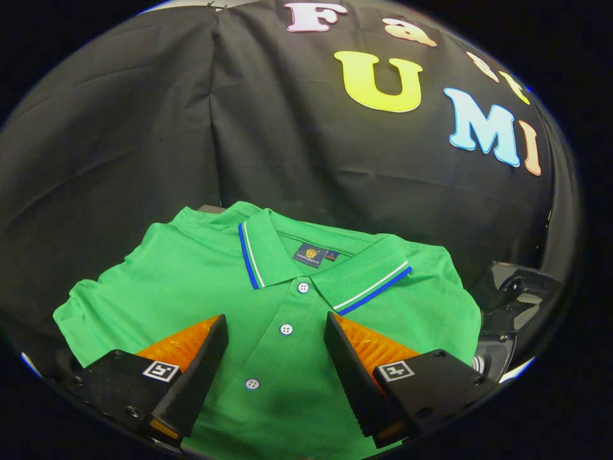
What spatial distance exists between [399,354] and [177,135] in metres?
0.734

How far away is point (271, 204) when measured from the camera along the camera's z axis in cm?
81.5

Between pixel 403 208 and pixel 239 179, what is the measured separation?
2.066 feet

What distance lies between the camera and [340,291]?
169 mm

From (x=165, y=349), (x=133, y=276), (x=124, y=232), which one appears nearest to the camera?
(x=165, y=349)

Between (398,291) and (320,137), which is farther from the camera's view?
(320,137)

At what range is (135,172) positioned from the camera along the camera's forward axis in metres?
0.418

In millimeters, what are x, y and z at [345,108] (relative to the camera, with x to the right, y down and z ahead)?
(148, -479, 602)

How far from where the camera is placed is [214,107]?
561mm

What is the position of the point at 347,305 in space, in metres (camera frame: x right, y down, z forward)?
(0.036, 0.070, 0.161)

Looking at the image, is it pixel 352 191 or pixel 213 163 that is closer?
pixel 213 163

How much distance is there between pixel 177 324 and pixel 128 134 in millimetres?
584

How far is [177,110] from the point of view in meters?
0.455

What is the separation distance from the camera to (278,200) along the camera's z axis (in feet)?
2.644

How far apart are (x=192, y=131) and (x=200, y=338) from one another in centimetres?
69.5

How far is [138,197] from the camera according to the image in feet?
1.494

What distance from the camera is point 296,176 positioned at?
2.471 ft
